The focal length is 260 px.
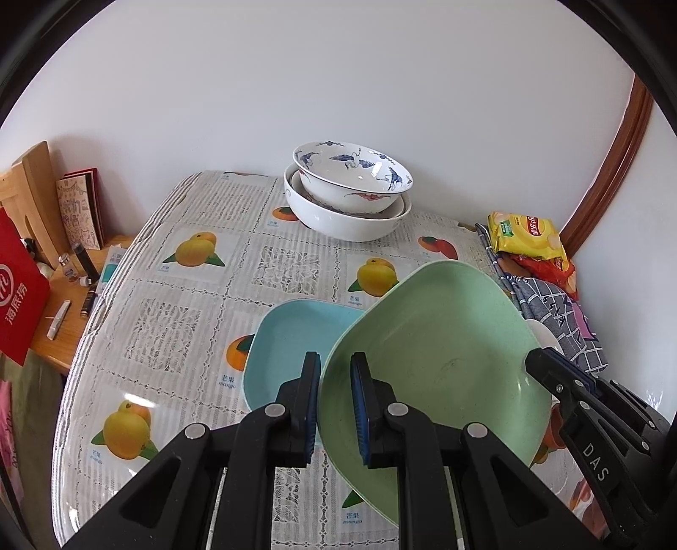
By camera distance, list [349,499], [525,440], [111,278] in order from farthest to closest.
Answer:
[111,278] > [349,499] > [525,440]

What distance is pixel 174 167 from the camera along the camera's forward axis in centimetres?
42.0

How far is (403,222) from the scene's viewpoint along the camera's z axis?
45.6cm

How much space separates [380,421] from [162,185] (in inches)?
24.02

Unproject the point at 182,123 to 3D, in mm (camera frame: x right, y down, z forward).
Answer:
(-290, -327, 355)

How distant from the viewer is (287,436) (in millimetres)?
69

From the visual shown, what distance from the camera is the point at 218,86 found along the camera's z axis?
12.30 inches

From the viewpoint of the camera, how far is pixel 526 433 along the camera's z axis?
0.404 ft

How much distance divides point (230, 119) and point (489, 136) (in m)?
0.499

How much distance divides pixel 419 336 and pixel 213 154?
49.2 cm

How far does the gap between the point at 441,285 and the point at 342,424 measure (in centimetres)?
9.7

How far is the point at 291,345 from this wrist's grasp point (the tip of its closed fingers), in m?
0.129

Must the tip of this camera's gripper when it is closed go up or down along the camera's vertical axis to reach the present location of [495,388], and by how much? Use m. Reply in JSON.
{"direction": "down", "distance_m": 0.028}

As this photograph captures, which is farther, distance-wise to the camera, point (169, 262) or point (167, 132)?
point (167, 132)

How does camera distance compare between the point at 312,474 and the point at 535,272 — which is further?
the point at 535,272

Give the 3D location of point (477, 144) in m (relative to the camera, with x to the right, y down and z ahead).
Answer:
(0.285, -0.300, 0.399)

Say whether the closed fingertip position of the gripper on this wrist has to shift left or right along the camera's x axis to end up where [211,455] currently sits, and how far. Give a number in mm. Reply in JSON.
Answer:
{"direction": "left", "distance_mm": 37}

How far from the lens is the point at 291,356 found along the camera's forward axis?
0.808ft

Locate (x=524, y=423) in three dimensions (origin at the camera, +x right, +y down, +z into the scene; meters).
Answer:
(0.131, 0.089, 0.127)

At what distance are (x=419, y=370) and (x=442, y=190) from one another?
47.2 cm

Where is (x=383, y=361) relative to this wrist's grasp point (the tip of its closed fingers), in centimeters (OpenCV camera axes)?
(2.6, 0.1, 0.2)

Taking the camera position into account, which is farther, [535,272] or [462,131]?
[535,272]

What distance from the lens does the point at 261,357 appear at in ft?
0.748

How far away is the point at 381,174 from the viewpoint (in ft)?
1.326

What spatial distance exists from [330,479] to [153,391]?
0.184 metres

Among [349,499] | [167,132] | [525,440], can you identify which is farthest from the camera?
[167,132]

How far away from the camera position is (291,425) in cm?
7.2
